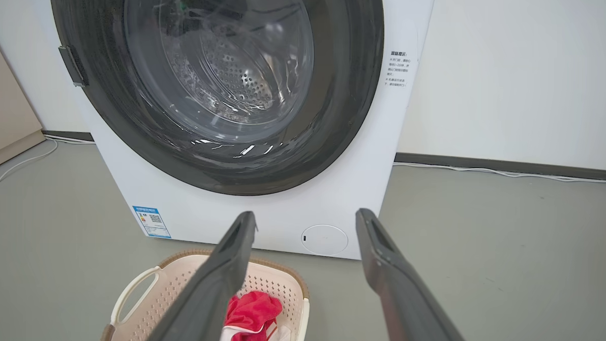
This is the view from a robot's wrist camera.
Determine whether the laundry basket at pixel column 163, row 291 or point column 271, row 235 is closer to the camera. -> the laundry basket at pixel column 163, row 291
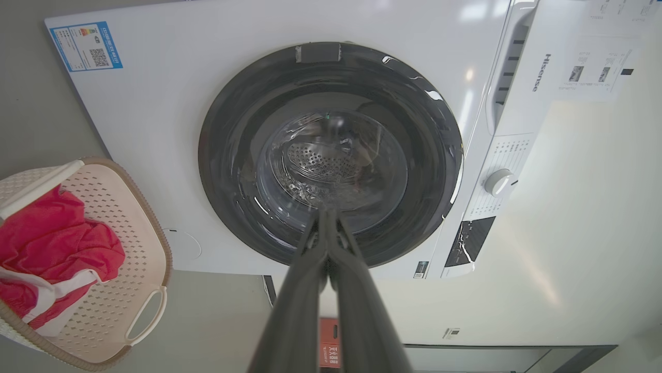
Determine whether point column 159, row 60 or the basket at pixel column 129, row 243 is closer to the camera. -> point column 159, row 60
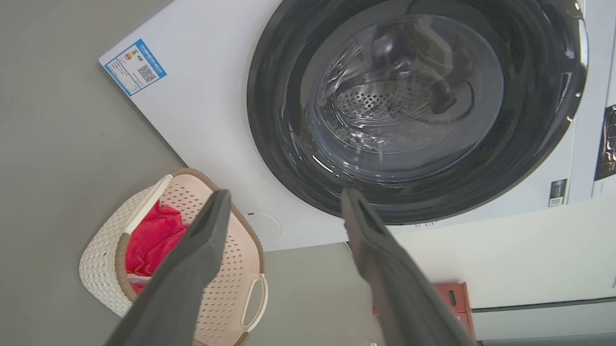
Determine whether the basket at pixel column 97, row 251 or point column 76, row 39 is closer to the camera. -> the basket at pixel column 97, row 251
